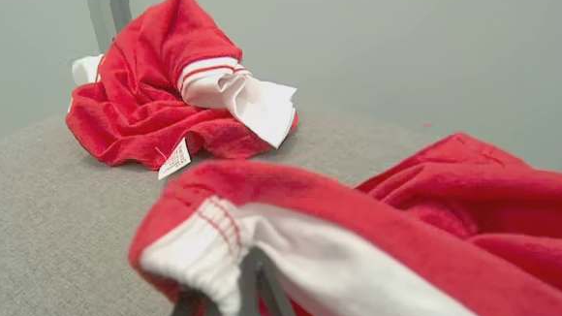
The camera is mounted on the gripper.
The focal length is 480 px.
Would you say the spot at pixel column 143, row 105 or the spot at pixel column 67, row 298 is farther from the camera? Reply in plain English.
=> The spot at pixel column 143, row 105, by depth.
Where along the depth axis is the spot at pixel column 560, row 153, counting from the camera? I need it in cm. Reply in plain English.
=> Roughly 64.8 centimetres from the viewpoint.
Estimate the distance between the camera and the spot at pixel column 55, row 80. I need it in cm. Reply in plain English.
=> Around 94.4 centimetres.
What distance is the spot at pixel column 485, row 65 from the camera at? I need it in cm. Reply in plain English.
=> Close to 66.7 centimetres.
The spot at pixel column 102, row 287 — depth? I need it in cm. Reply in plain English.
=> Looks like 25.0 centimetres.
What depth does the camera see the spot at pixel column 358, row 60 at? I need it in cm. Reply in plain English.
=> Approximately 78.0 centimetres.
